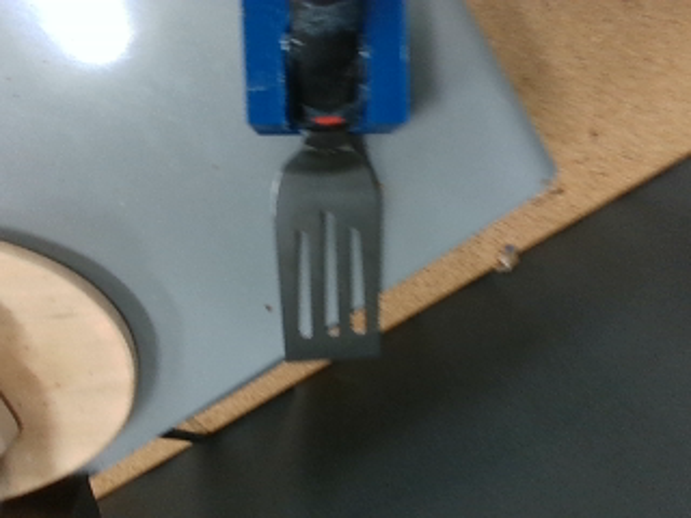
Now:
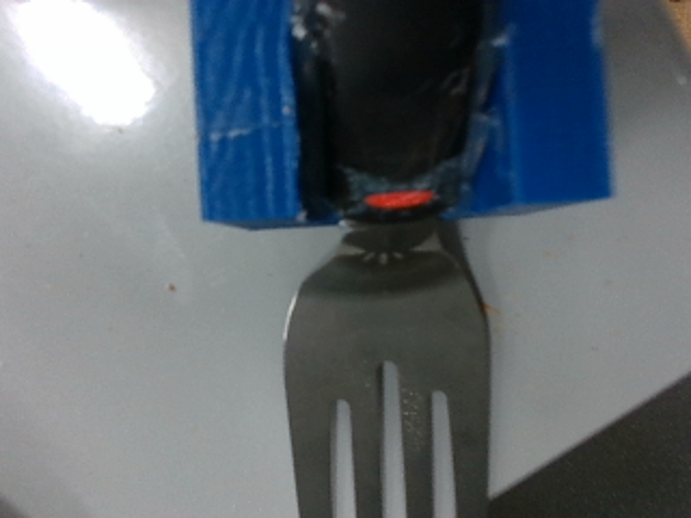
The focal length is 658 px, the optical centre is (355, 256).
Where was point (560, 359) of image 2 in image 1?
[418, 213]
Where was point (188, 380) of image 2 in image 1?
[222, 218]
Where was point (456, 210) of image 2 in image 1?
[354, 127]
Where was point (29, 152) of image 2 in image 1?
[145, 93]
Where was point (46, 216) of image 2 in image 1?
[152, 127]
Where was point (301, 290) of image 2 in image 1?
[283, 169]
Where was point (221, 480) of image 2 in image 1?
[238, 274]
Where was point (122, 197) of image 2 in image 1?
[191, 118]
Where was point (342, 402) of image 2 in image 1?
[303, 233]
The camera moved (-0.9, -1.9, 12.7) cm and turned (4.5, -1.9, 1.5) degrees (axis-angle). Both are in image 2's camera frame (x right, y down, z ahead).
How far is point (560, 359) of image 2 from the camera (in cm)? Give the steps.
Same point in image 1: (418, 213)
Lens distortion: small
Corrected for the turn = (418, 213) rotated by (-4.5, 1.9, -1.5) degrees = (439, 263)
Shift in x = 439 − 560 = -121 px
Pixels from centre = 439 − 355 = 84 px
Depth = (focal length × move right − pixels from centre × move ahead) ÷ shift = (658 × (-0.9) − 84 × 12.7) ÷ (-121) = (-592.2 − 1066.8) ÷ (-121) = -1659 ÷ (-121) = 13.7 cm
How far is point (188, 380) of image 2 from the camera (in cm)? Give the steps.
Same point in image 1: (222, 218)
Lens distortion: small
Corrected for the turn = (222, 218) rotated by (-4.5, 1.9, -1.5) degrees = (244, 273)
Shift in y = 273 − 380 = -107 px
Pixels from centre = 273 − 256 = 17 px
Depth = (focal length × move down − pixels from centre × move ahead) ÷ shift = (658 × (-1.9) − 17 × 12.7) ÷ (-107) = (-1250.2 − 215.9) ÷ (-107) = -1466.1 ÷ (-107) = 13.7 cm
